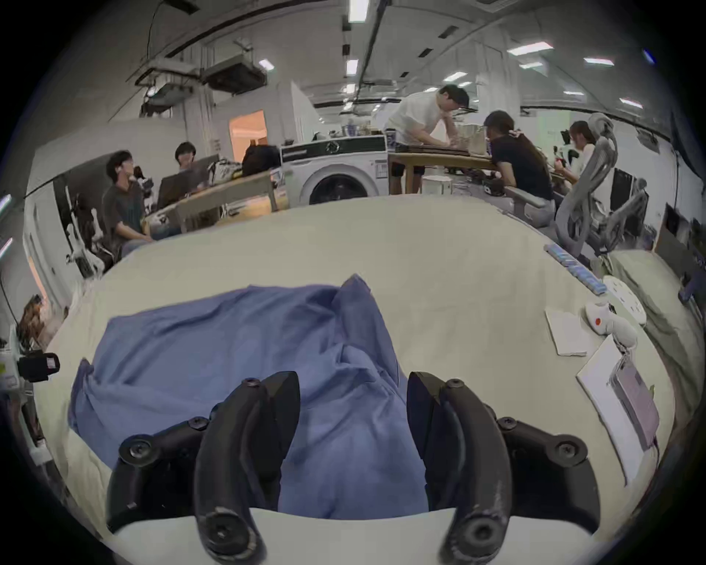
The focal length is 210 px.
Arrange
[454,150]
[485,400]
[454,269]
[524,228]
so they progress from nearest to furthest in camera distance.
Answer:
[485,400], [454,269], [524,228], [454,150]

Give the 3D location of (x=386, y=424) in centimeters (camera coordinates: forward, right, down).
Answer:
(15.5, 3.0, 12.4)

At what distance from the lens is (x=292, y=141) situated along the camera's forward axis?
6.630 ft

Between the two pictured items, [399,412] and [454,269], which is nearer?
[399,412]

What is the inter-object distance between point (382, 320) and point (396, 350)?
0.04m

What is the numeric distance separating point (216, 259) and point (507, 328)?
65.6 centimetres

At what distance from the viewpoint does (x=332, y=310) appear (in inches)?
9.95

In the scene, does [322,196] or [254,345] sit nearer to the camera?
[254,345]

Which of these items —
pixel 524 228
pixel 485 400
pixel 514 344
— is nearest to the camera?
pixel 485 400

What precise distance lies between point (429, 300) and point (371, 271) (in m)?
0.12

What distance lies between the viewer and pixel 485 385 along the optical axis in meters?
0.17

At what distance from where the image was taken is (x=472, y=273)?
0.34 metres

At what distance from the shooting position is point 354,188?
1.13m

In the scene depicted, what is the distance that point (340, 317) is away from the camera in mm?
239

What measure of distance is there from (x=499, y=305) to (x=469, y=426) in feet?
0.89

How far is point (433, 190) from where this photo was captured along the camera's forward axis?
186.4 cm

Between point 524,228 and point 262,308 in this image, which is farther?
point 524,228

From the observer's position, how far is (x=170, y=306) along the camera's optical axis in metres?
0.31

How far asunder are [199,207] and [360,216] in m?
1.01

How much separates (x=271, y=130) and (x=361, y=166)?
531.5 cm

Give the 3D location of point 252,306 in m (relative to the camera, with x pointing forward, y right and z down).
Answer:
(0.263, -0.136, 0.033)

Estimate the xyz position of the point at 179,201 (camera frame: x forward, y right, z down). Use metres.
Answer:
(0.847, -0.965, -0.452)

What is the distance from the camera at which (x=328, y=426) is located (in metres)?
0.15
